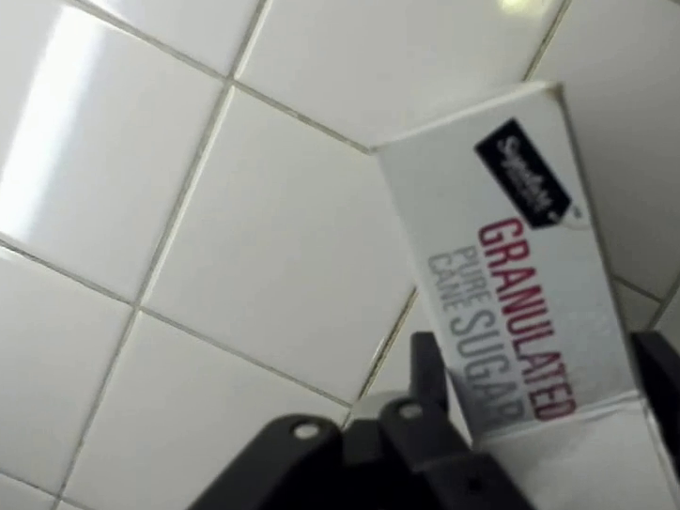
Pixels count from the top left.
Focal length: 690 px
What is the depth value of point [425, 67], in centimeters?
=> 29.0 cm
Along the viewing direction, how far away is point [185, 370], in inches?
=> 13.0 in
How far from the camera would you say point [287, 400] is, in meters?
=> 0.327 m
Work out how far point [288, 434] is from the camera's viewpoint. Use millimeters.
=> 117 mm
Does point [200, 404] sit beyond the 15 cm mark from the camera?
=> yep
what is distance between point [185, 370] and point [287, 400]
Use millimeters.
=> 50 mm
